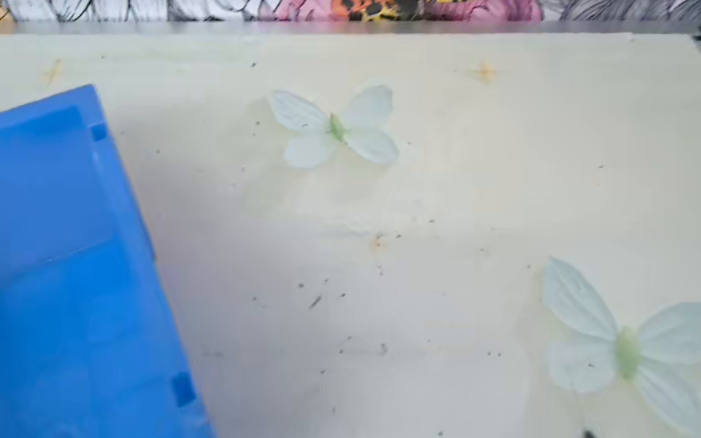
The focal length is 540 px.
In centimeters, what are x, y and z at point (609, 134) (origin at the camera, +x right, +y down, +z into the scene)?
(20.1, -6.3, 44.0)

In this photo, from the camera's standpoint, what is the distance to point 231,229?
366 millimetres

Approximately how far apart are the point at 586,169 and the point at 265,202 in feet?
0.790

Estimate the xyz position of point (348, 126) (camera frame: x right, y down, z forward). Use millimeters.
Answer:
(-3, -70, 426)

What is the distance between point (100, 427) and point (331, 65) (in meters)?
0.313

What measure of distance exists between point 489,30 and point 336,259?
0.291 m

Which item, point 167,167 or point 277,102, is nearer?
point 167,167

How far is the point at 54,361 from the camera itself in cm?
30.5

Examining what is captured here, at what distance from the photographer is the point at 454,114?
44.1 cm

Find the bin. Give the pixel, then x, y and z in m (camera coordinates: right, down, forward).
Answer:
(14,323), at (-0.205, 0.059, 0.315)

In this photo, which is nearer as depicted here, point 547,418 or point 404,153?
point 547,418

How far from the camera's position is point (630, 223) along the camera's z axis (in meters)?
0.395

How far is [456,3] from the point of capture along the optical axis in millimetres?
528

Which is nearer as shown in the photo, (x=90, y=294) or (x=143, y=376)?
(x=143, y=376)

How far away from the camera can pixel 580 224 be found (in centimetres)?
39.1

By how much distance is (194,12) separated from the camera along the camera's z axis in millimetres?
510

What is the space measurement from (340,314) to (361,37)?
0.259m

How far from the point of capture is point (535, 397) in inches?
12.73
